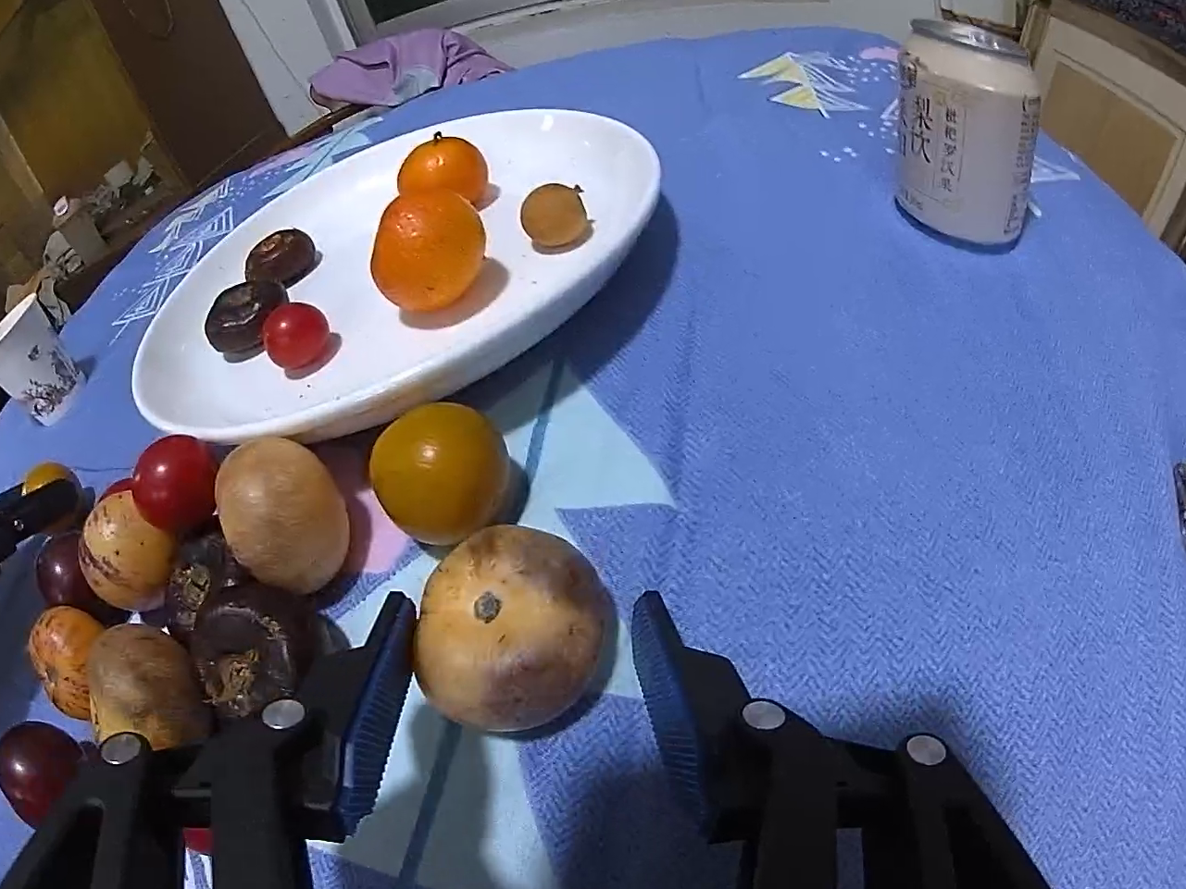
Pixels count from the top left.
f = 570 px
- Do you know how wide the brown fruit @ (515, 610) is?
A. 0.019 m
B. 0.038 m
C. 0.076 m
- B
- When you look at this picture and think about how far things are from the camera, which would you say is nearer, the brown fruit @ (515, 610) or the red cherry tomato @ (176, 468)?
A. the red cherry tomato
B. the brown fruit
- B
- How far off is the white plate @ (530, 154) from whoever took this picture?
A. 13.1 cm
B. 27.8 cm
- B
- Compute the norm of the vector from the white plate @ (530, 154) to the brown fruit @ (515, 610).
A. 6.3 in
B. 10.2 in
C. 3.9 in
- B
